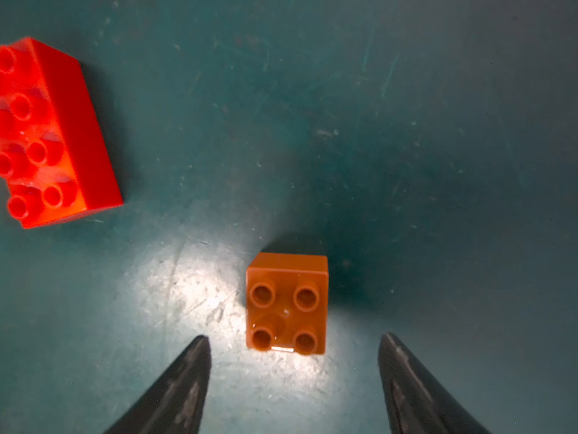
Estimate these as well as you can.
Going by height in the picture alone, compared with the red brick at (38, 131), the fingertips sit lower.
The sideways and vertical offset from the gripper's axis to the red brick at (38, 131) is 10.3 centimeters to the left and 7.2 centimeters up.
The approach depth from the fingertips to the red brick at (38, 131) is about 4.0 centimeters.
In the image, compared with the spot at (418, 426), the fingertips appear higher.
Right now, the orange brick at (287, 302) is 1.9 centimeters from the gripper tips.
